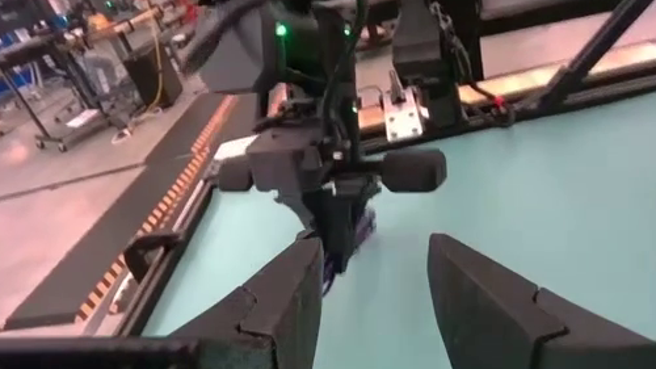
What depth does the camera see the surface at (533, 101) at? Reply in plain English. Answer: The estimated depth of the surface at (533, 101) from the camera is 560 millimetres.
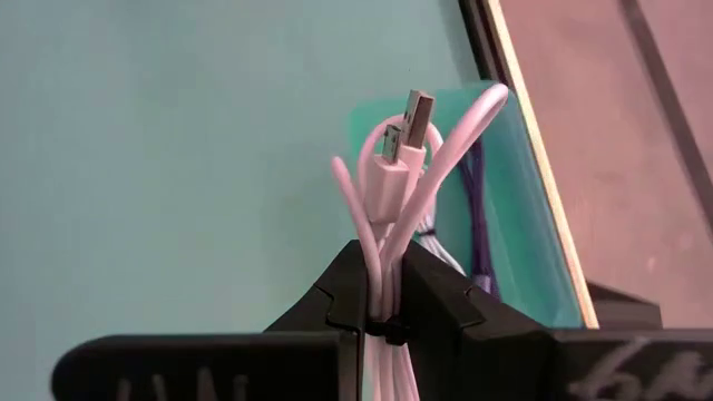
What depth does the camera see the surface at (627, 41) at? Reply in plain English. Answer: The estimated depth of the surface at (627, 41) from the camera is 1198 millimetres.
